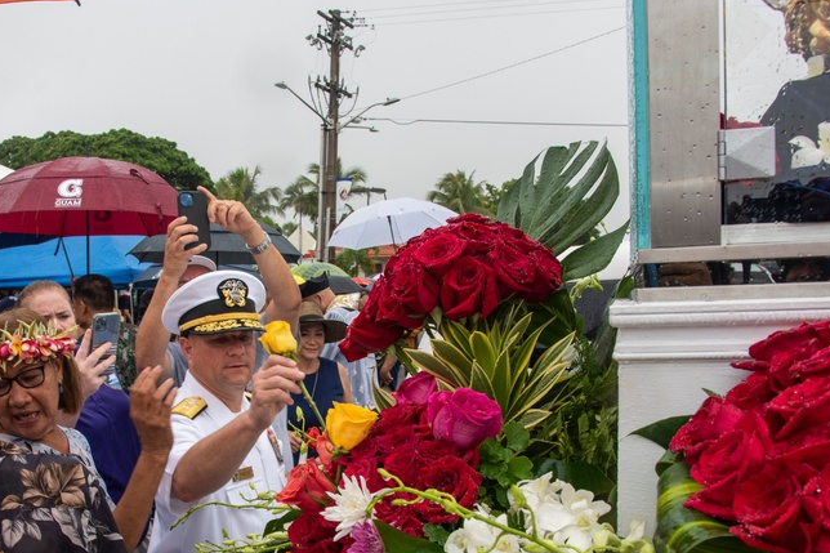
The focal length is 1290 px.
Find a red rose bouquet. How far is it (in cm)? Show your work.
Position in the image: (451, 281)
Edges: (340, 343), (541, 245)
Span in pixels = sqrt((541 - 340)**2 + (343 - 245)**2) = 224 px
Actual span ~ 51.9 cm
Distance from the camera = focal length * actual span / span in pixels = 1290 * 51.9 / 224 = 298.9 cm
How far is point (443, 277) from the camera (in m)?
2.995
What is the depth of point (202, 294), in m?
4.287
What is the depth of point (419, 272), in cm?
300.3
